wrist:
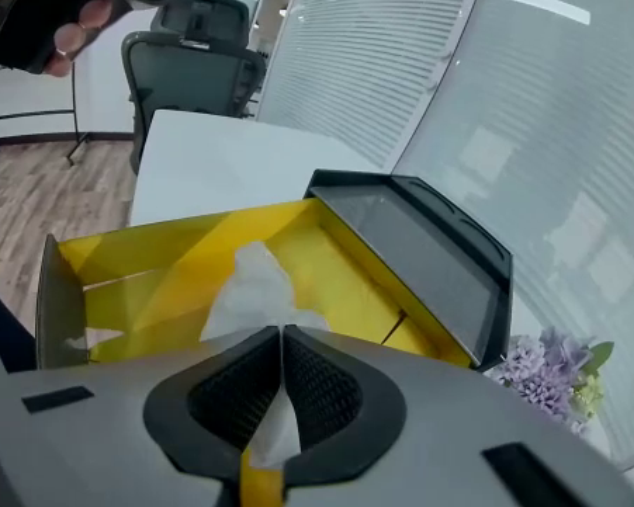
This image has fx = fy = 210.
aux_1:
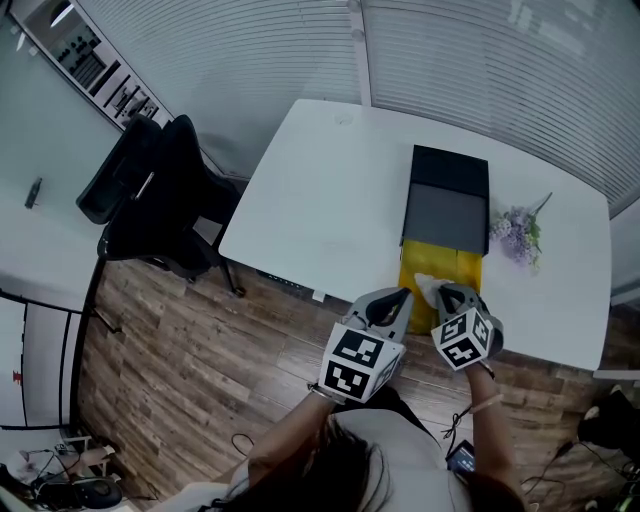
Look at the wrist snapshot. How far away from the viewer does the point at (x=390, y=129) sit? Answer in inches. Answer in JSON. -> {"estimate_in": 21.4}
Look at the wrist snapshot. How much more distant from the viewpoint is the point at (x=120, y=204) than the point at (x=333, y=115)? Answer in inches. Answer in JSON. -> {"estimate_in": 9.3}
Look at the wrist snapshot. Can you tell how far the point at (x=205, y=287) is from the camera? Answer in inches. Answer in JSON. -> {"estimate_in": 5.8}
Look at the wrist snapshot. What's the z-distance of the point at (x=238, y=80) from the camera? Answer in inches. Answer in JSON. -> {"estimate_in": 21.9}
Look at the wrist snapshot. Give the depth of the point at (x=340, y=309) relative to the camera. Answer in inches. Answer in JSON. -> {"estimate_in": 7.2}
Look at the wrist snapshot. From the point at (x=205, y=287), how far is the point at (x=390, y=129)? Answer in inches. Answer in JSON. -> {"estimate_in": 24.7}
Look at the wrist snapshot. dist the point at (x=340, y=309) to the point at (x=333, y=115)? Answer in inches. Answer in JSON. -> {"estimate_in": 30.0}
